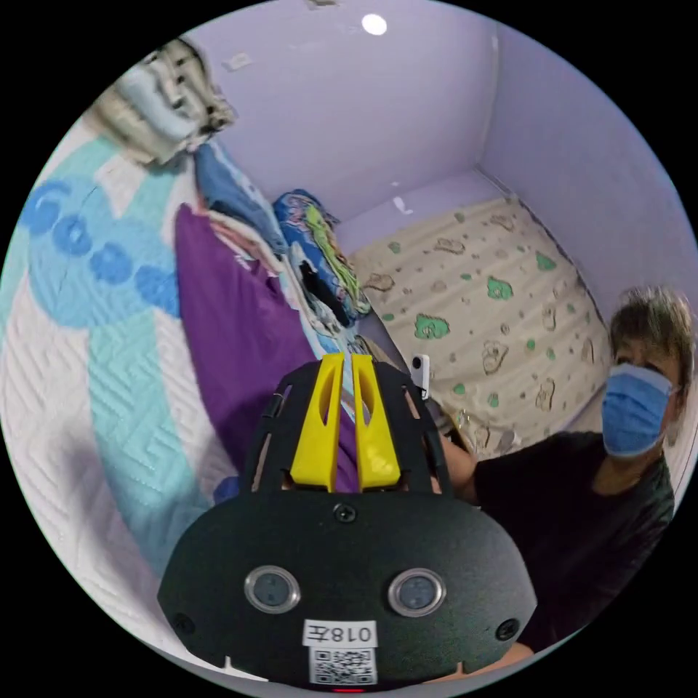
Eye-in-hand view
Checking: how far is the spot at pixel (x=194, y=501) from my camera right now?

11.5 centimeters

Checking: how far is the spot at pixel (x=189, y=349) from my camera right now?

19.8 centimeters

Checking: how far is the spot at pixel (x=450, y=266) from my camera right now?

151.6 centimeters

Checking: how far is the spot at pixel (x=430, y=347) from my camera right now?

150.6 centimeters

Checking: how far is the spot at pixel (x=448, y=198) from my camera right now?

159.5 centimeters

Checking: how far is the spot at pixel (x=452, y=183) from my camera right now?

160.1 centimeters

